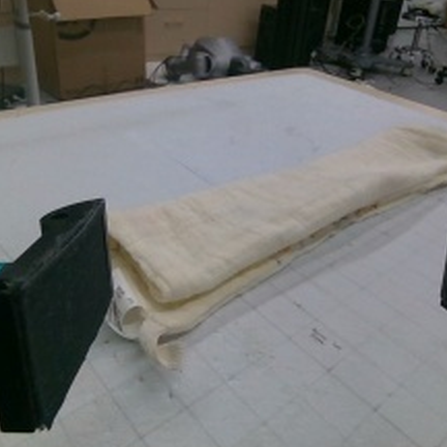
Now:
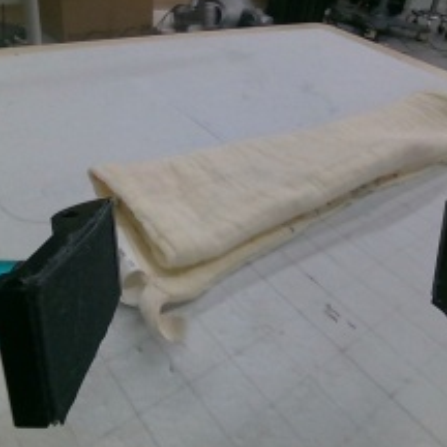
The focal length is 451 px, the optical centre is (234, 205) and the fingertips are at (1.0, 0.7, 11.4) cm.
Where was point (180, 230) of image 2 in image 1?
[174, 267]
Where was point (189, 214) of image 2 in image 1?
[182, 252]
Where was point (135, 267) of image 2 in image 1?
[134, 304]
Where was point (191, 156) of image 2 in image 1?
[182, 200]
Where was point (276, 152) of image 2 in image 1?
[261, 191]
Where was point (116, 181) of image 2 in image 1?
[114, 227]
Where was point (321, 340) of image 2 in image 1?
[309, 362]
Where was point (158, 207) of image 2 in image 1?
[153, 248]
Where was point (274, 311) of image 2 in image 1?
[264, 338]
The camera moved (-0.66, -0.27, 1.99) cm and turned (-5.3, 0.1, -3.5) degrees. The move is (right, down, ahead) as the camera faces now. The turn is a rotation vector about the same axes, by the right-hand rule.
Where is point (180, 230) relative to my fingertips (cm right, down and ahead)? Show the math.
Same point in image 1: (174, 267)
Lens distortion: small
With the camera's turn undone = (174, 267) rotated by (5.3, -0.1, 3.5) degrees = (171, 221)
Shift in x = 171 − 180 = -9 px, too small to triangulate
Depth by eye ≈ 19.5 cm
Right of the camera = (x − centre x) × depth / focal length = (180 − 234) × 19.5 / 451 = -2.3 cm
Down from the camera = (y − centre y) × depth / focal length = (230 − 205) × 19.5 / 451 = 1.1 cm
Offset = (right, down, depth) − fingertips = (-2.3, 1.1, 19.5) − (1.0, 0.7, 11.4) = (-3.3, 0.4, 8.1) cm
Would closing now pinch that exact spot? no
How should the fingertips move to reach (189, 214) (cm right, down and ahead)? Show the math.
Same point in image 1: (182, 252)
Lens distortion: small
With the camera's turn undone = (182, 252) rotated by (5.3, -0.1, 3.5) degrees = (180, 207)
Shift in x = 180 − 189 = -9 px, too small to triangulate
Depth by eye ≈ 20.7 cm
Right of the camera = (x − centre x) × depth / focal length = (189 − 234) × 20.7 / 451 = -2.1 cm
Down from the camera = (y − centre y) × depth / focal length = (214 − 205) × 20.7 / 451 = 0.4 cm
Offset = (right, down, depth) − fingertips = (-2.1, 0.4, 20.7) − (1.0, 0.7, 11.4) = (-3.1, -0.3, 9.3) cm
Would closing now pinch that exact spot? no
